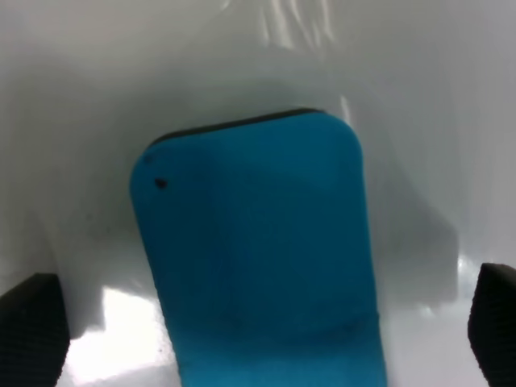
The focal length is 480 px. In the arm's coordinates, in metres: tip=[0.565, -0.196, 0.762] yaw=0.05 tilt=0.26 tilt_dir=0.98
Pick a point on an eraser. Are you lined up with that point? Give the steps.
Eraser: pixel (259, 241)
Spot straight below the gripper: (275, 321)
Offset right in the image ≈ -0.005 m
Offset up in the image ≈ 0.023 m
Image right, in the arm's axes = (cos(yaw), sin(yaw)) = (cos(0.05), sin(0.05)) = (0.999, 0.050)
Image up, in the arm's axes = (-sin(yaw), cos(yaw)) = (-0.050, 0.999)
Move = offset right * image right + offset up * image up = -0.005 * (0.999, 0.050) + 0.023 * (-0.050, 0.999) = (-0.006, 0.023) m
Target = tip + move = (0.565, -0.196) + (-0.006, 0.023) = (0.559, -0.173) m
Distance to move = sqrt((-0.006)^2 + 0.023^2) = 0.024 m
Lined up (within 0.02 m)? 0.024 >= 0.02, so no
